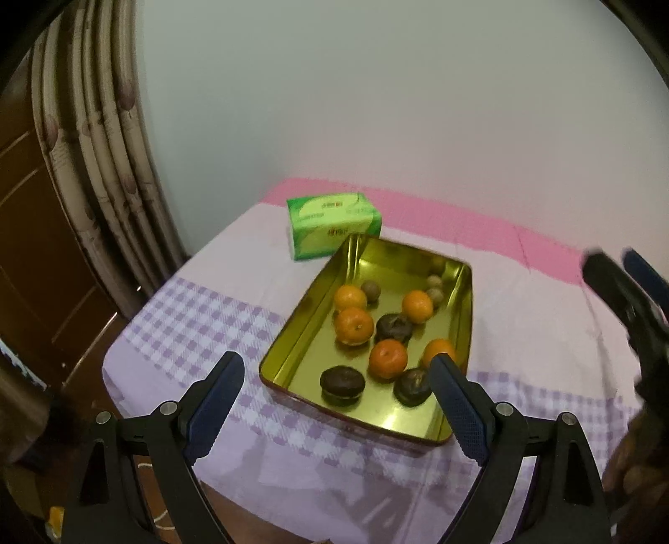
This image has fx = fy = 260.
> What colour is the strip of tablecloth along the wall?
The strip of tablecloth along the wall is pink.
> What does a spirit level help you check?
Whether a surface is level
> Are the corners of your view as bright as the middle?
No, the corners of the view are darker than the middle.
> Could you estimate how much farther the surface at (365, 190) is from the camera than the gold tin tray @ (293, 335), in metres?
0.31
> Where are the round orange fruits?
The orange fruits are in the shiny tray on the table.
